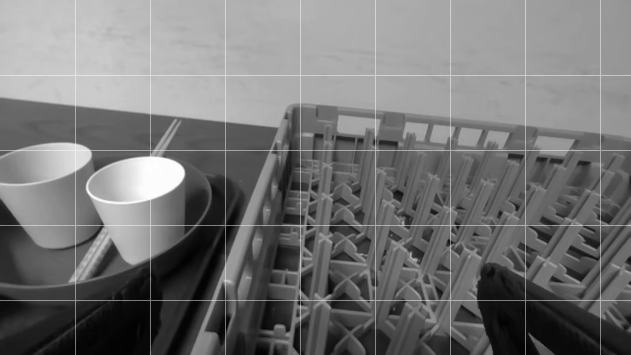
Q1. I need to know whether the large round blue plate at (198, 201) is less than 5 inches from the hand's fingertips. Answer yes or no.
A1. No

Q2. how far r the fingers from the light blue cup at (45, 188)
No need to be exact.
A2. 11 inches

